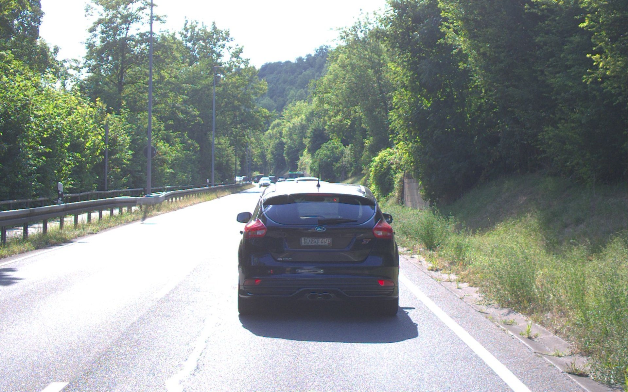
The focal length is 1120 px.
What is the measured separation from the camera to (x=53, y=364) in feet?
30.2

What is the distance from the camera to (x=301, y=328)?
1131cm

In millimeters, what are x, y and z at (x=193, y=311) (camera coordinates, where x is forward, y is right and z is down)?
(12735, -1342, 1345)

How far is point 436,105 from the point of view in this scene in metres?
36.3

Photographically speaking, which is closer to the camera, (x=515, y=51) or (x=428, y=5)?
(x=515, y=51)

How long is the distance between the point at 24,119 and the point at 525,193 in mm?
17600

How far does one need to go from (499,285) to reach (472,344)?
144 inches

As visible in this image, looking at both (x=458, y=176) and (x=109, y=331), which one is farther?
(x=458, y=176)

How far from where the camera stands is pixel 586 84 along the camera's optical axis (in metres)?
20.8

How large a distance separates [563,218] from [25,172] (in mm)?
21045

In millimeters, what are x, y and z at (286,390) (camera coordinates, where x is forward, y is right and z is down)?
(8045, -186, 1414)

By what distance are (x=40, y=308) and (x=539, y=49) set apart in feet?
46.8

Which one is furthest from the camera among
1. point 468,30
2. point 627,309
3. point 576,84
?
point 468,30

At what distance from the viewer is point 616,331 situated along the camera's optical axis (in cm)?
999

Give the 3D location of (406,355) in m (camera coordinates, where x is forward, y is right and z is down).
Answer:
(9.76, 0.82, 1.42)

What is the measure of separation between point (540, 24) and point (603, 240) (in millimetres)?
7947

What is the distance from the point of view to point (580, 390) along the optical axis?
26.6ft

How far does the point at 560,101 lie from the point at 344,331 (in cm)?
1428

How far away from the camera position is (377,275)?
11.6 m

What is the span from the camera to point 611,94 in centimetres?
1976

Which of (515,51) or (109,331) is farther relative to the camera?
(515,51)

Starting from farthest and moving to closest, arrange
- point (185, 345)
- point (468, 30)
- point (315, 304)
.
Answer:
point (468, 30) → point (315, 304) → point (185, 345)

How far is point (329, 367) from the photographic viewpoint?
906 cm
